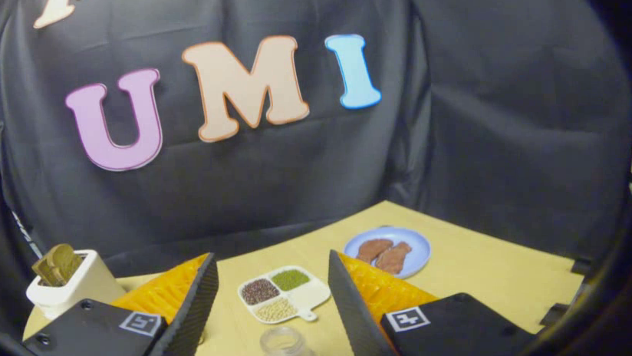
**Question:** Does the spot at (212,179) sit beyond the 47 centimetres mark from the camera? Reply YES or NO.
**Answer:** YES

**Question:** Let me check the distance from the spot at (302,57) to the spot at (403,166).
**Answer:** 58.3 centimetres

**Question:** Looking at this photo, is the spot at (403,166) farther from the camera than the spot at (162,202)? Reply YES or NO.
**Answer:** YES

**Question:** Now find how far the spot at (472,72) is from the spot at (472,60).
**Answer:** 5.5 centimetres

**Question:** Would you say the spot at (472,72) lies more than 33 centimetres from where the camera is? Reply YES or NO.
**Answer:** YES

